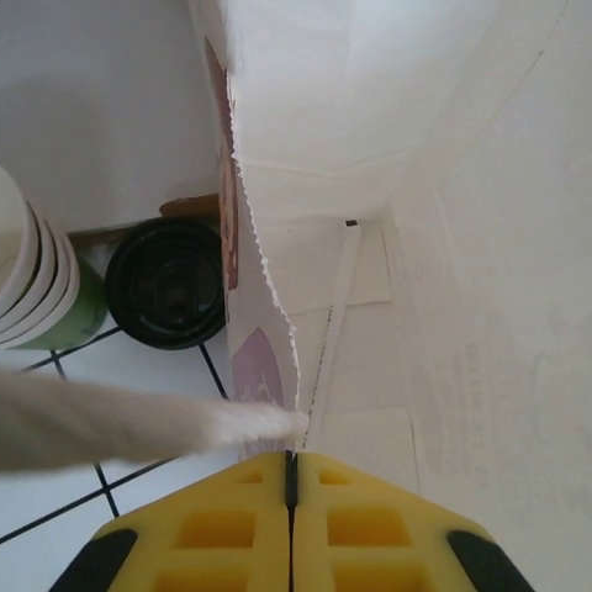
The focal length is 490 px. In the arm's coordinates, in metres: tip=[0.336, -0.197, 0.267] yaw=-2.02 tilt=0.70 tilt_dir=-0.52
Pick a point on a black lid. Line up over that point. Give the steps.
Black lid: at (165, 284)
Spot straight below the gripper: (267, 435)
Error right in the picture ≈ -0.074 m
Error up in the picture ≈ 0.102 m
Picture right, in the arm's axes = (cos(yaw), sin(yaw)) = (cos(-2.02), sin(-2.02)) = (-0.434, -0.901)
Picture up, in the arm's axes = (-sin(yaw), cos(yaw)) = (0.901, -0.434)
Move = error right × picture right + error up × picture up = -0.074 × (-0.434, -0.901) + 0.102 × (0.901, -0.434) = (0.124, 0.022) m
Target = tip + move = (0.336, -0.197) + (0.124, 0.022) = (0.460, -0.175) m
Length of the move = √(0.124² + 0.022²) = 0.126 m
Lined up before the move (within 0.02 m)? 0.126 ≥ 0.02, so no
